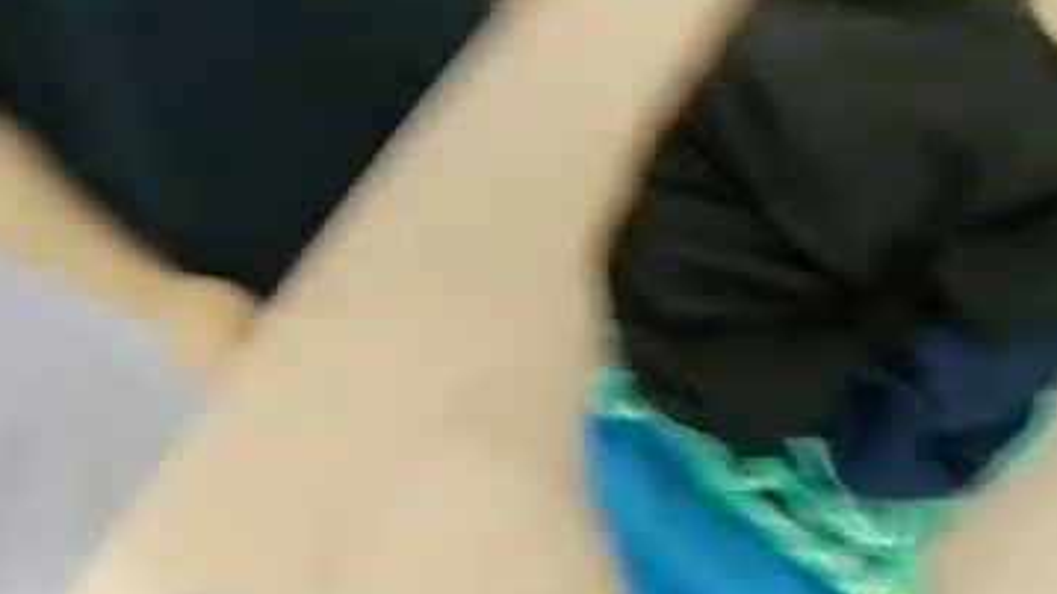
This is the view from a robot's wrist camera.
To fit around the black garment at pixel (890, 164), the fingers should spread 164 mm.
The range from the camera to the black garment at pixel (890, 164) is 367 mm.
